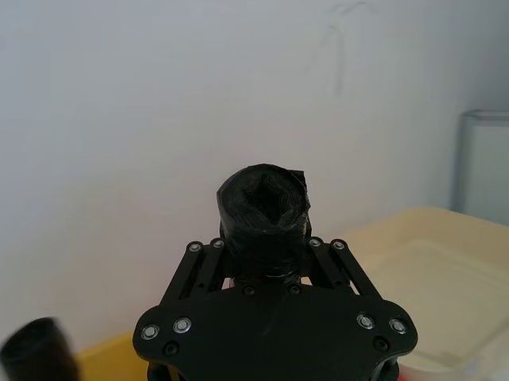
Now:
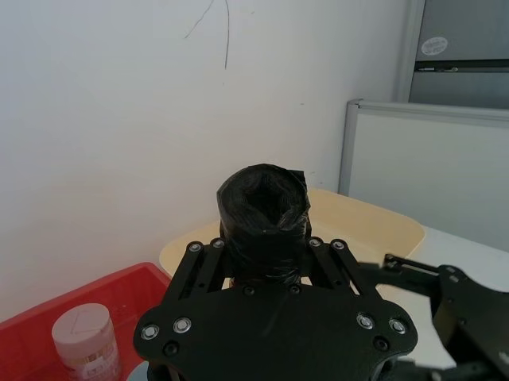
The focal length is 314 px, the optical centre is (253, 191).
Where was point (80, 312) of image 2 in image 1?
hidden
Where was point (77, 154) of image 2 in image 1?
[216, 185]
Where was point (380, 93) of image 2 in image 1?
[500, 101]
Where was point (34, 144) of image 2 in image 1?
[187, 179]
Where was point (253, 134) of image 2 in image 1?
[363, 157]
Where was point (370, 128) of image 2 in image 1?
[490, 141]
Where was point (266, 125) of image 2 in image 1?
[375, 147]
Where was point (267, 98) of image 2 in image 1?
[376, 121]
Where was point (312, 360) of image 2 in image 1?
on the gripper
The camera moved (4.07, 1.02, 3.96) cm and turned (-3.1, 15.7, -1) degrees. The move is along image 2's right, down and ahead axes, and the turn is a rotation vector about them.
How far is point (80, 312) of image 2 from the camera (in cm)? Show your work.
In image 1: hidden, so can't triangulate
Depth: about 30.8 cm
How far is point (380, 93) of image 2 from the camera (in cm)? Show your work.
In image 1: (500, 101)
Lens distortion: small
Corrected for the turn = (500, 101) rotated by (3.1, -15.7, 1) degrees = (387, 101)
Parallax in y = 101 - 93 = 8 px, too small to triangulate
Depth: about 88.8 cm
